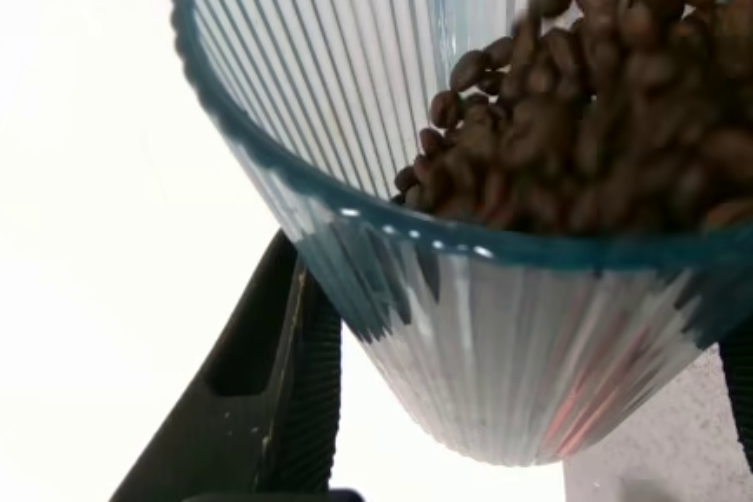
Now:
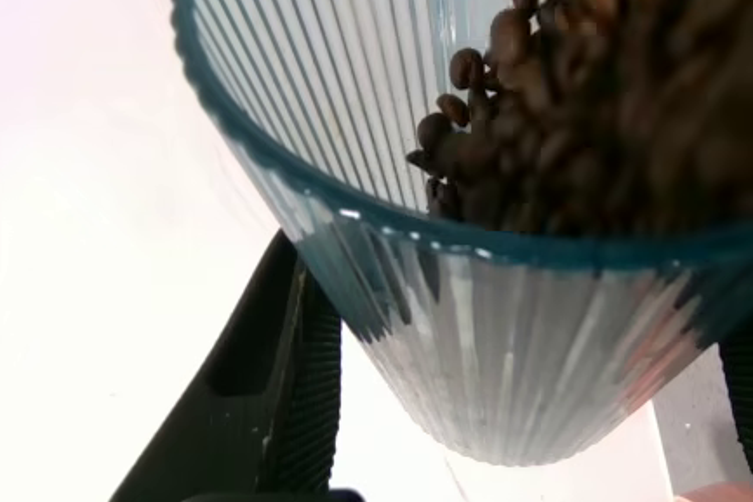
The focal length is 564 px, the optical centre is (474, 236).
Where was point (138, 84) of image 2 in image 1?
[57, 48]
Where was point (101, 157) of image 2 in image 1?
out of view
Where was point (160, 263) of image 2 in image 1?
[48, 252]
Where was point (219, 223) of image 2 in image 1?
[128, 216]
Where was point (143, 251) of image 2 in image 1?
[29, 236]
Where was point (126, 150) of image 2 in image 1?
[28, 119]
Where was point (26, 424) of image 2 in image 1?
out of view
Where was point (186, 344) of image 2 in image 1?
[64, 349]
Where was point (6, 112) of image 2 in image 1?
out of view
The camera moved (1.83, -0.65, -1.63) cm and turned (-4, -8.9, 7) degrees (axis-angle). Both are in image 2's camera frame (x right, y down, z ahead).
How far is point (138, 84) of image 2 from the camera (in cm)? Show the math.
Match in image 1: (57, 48)
Lens distortion: small
Without the rotation = (57, 48) rotated by (4, 8.9, -7) degrees = (152, 68)
Disparity in y = 68 - 84 = -16 px
Pixels from centre = 68 - 236 = -168 px
Depth = (focal length * move down - pixels from centre * move ahead) / disparity = (564 * (-0.65) - (-168) * (-1.63)) / (-16) = (-366.6 - 273.84) / (-16) = -640.44 / (-16) = 40.0 cm
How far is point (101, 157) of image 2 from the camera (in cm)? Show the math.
Match in image 1: out of view, so can't triangulate
Estimated depth ~ 40.3 cm
